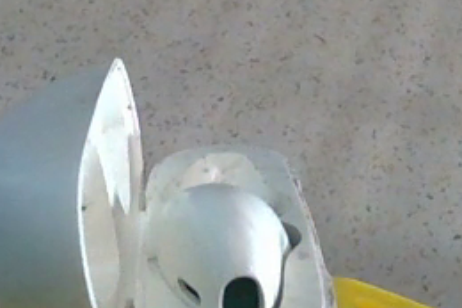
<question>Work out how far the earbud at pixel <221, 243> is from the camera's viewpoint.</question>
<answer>6.5 centimeters.</answer>
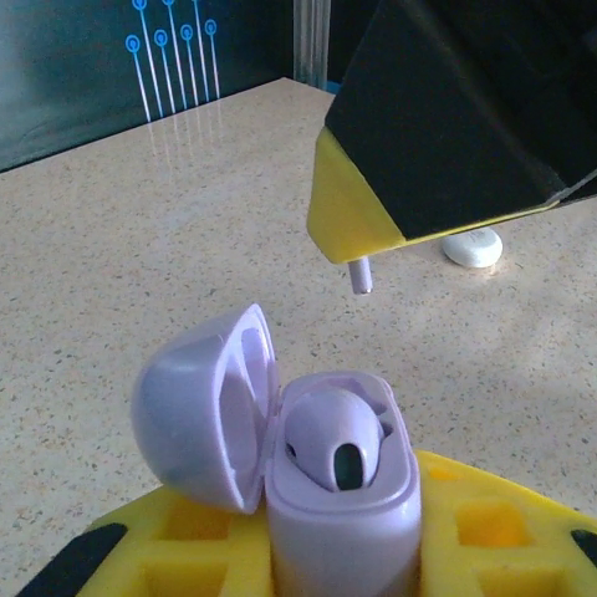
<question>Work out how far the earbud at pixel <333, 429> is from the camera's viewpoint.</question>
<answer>5.9 centimeters.</answer>
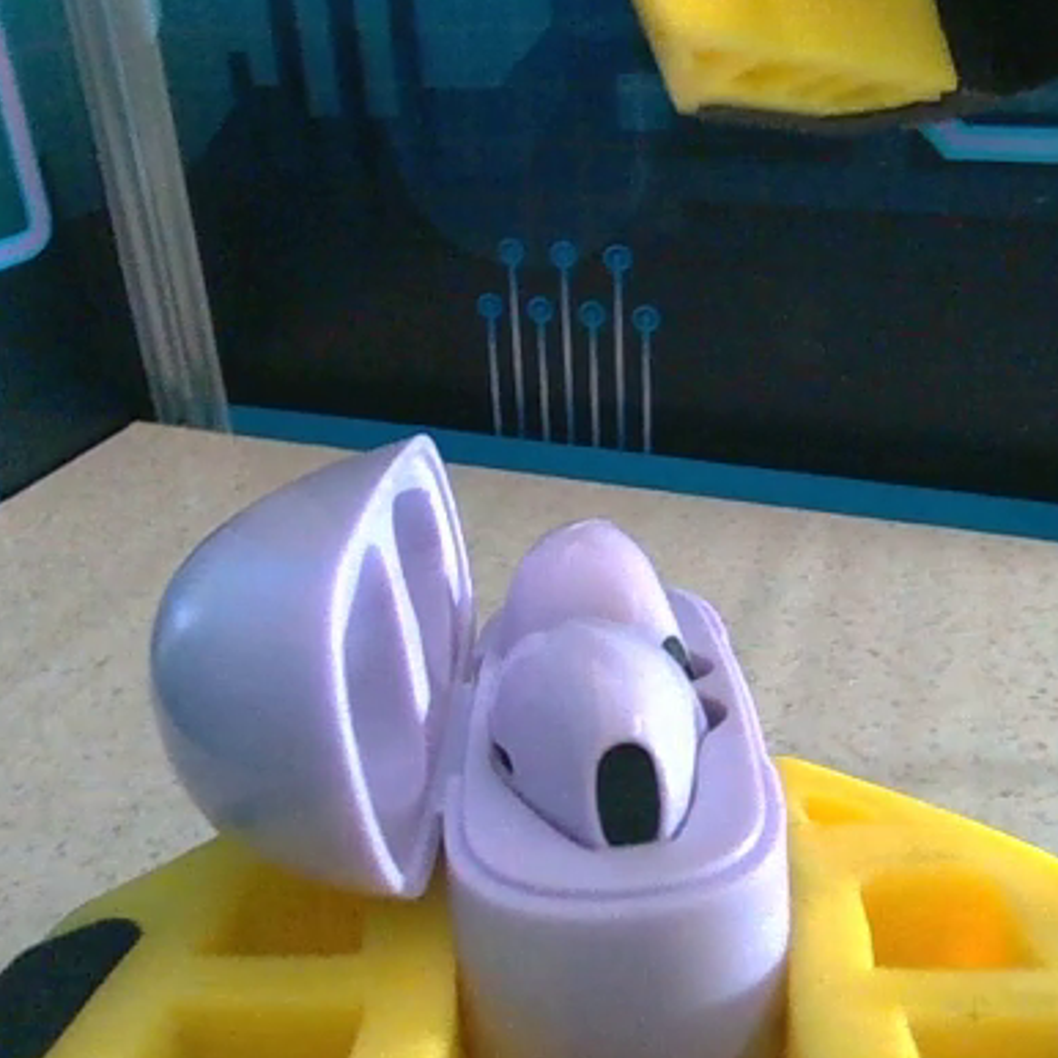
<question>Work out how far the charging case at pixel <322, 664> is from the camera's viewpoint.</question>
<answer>5.5 centimeters.</answer>
